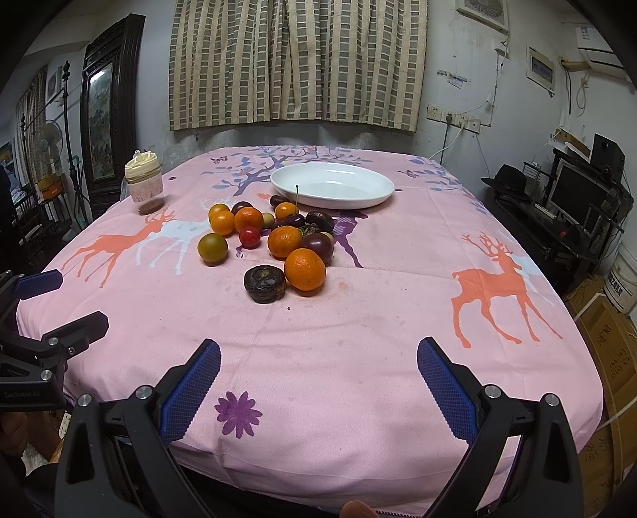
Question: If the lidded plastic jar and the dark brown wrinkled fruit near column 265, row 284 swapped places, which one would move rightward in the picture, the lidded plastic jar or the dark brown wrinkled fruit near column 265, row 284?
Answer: The lidded plastic jar

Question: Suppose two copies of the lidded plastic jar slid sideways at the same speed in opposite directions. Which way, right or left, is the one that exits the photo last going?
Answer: Right

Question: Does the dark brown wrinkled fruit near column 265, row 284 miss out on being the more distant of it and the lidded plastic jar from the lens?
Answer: Yes

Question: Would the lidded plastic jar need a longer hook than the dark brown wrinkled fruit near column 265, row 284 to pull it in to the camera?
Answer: Yes

